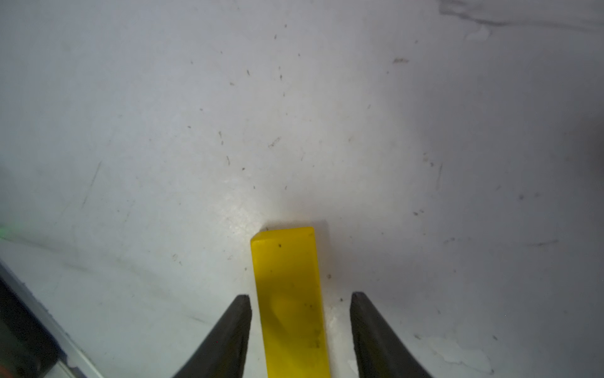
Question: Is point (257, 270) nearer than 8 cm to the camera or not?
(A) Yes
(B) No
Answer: B

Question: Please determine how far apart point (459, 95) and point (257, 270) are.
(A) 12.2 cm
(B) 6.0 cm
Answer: A

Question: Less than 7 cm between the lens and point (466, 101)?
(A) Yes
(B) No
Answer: B

